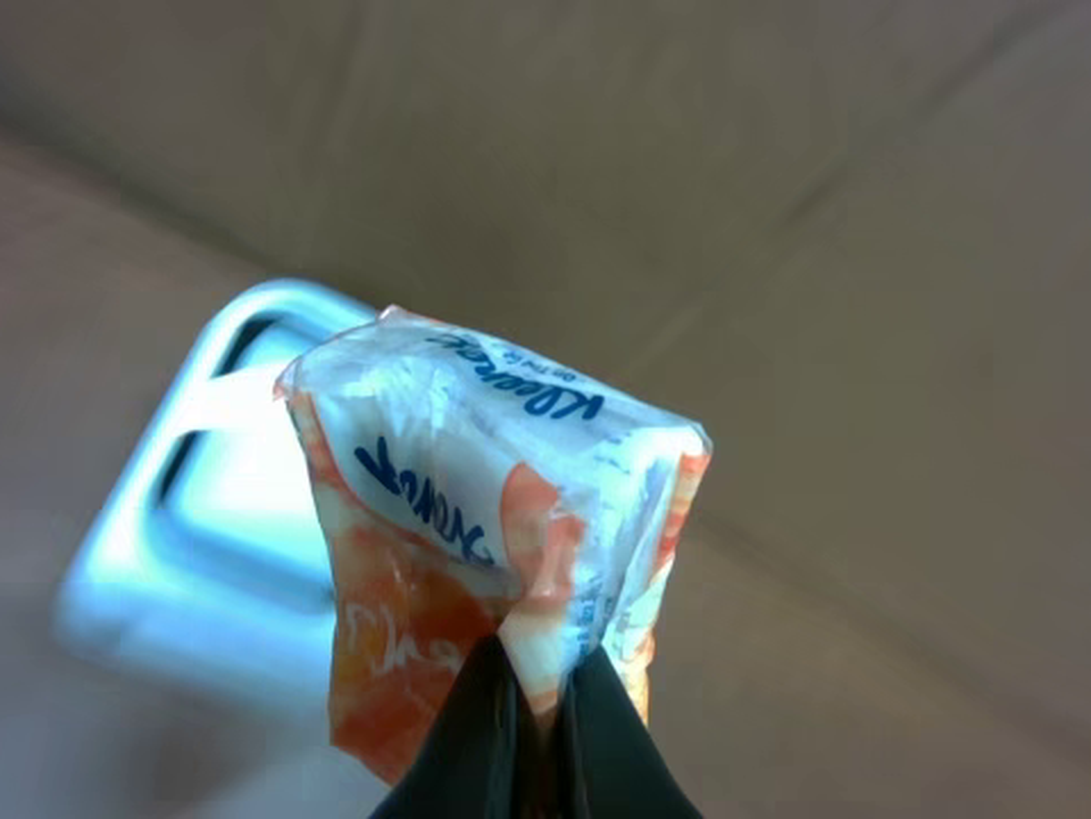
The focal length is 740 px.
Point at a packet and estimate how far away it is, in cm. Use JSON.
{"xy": [503, 478], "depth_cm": 8.7}
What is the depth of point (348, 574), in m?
0.108
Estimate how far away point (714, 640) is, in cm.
36.9
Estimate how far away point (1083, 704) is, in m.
0.435
